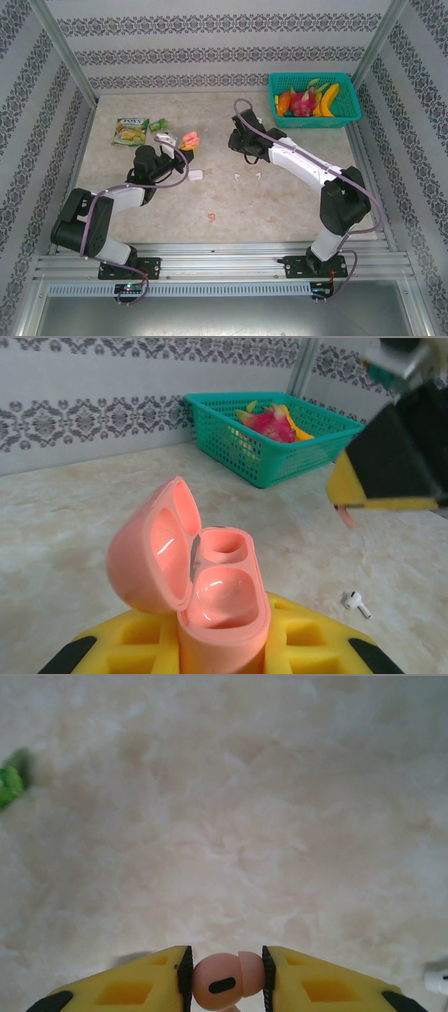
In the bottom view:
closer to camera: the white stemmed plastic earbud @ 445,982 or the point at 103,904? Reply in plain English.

Measured from the camera, the closer of the white stemmed plastic earbud @ 445,982 and the point at 103,904 is the white stemmed plastic earbud @ 445,982.

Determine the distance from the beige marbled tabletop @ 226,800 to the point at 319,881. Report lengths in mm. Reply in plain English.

A string stretched from the beige marbled tabletop @ 226,800 to the point at 319,881 would measure 104 millimetres.

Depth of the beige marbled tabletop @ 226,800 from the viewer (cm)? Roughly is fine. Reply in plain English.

In this image, the depth of the beige marbled tabletop @ 226,800 is roughly 26 centimetres.

